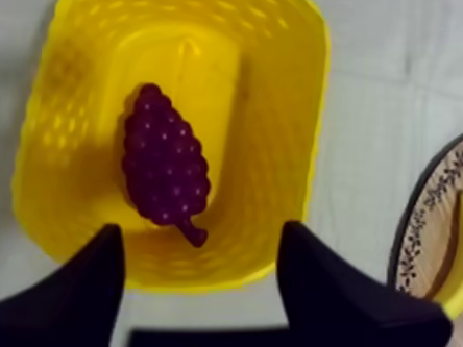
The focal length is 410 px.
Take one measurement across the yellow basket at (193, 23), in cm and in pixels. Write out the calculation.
True size: about 18.9 cm
Opposite edges: (31, 96), (316, 147)
Size in pixels = sqrt((316 - 31)^2 + (147 - 96)^2) = 290 px
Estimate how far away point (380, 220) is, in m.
0.369
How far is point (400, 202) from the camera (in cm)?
37.1
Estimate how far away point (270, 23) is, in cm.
31.1
